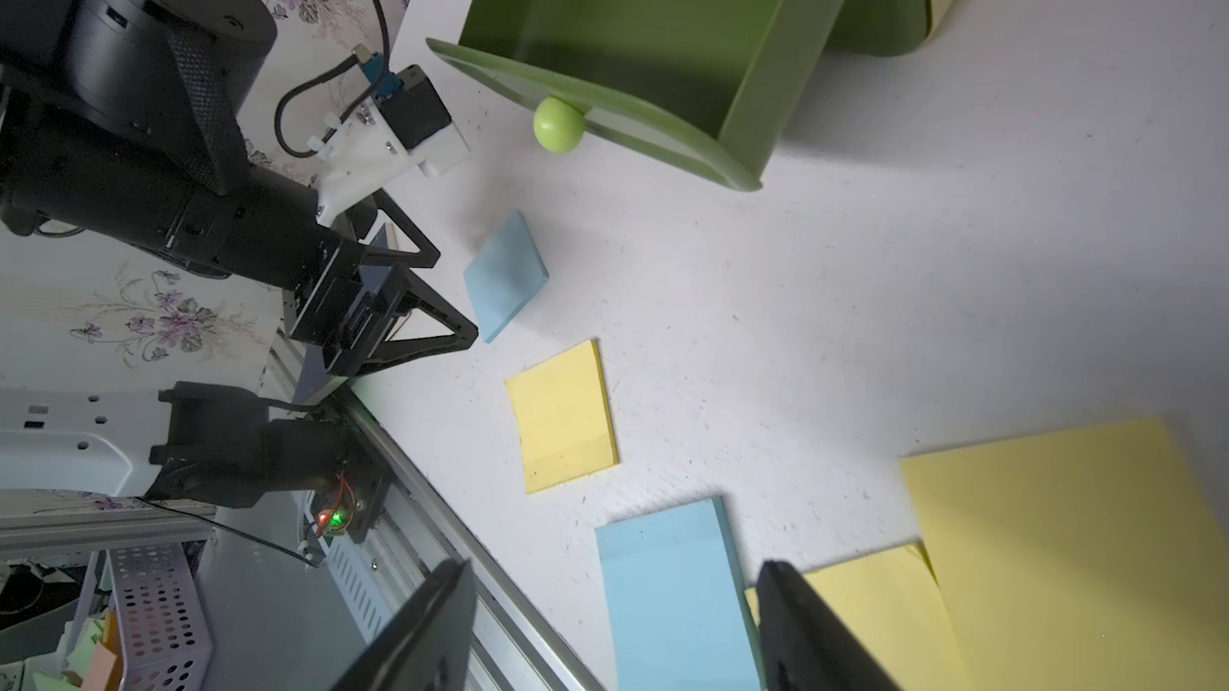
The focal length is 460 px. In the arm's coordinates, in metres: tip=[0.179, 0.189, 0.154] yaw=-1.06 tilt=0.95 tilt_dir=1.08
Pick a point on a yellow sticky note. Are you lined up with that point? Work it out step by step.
Yellow sticky note: at (1102, 604)
Going straight down, the gripper lands at: (804, 523)
Gap right in the picture ≈ 0.091 m
Gap up in the picture ≈ -0.017 m
Picture right, in the arm's axes = (cos(yaw), sin(yaw)) = (cos(-1.06), sin(-1.06)) = (0.489, -0.872)
Picture up, in the arm's axes = (-sin(yaw), cos(yaw)) = (0.872, 0.489)
Move = gap right × picture right + gap up × picture up = 0.091 × (0.489, -0.872) + (-0.017) × (0.872, 0.489) = (0.030, -0.088) m
New position = tip + move = (0.179, 0.189) + (0.030, -0.088) = (0.209, 0.101) m
Length of the move = √(0.030² + (-0.088)²) = 0.093 m
Lined up (within 0.02 m)? 0.093 ≥ 0.02, so no
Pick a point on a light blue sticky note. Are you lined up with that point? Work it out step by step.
Light blue sticky note: at (680, 615)
Going straight down, the gripper lands at: (804, 523)
Gap right in the picture ≈ -0.065 m
Gap up in the picture ≈ -0.044 m
Picture right, in the arm's axes = (cos(yaw), sin(yaw)) = (cos(-1.06), sin(-1.06)) = (0.489, -0.872)
Picture up, in the arm's axes = (-sin(yaw), cos(yaw)) = (0.872, 0.489)
Move = gap right × picture right + gap up × picture up = -0.065 × (0.489, -0.872) + (-0.044) × (0.872, 0.489) = (-0.070, 0.035) m
New position = tip + move = (0.179, 0.189) + (-0.070, 0.035) = (0.109, 0.224) m
Length of the move = √((-0.070)² + 0.035²) = 0.078 m
Lined up (within 0.02 m)? 0.078 ≥ 0.02, so no
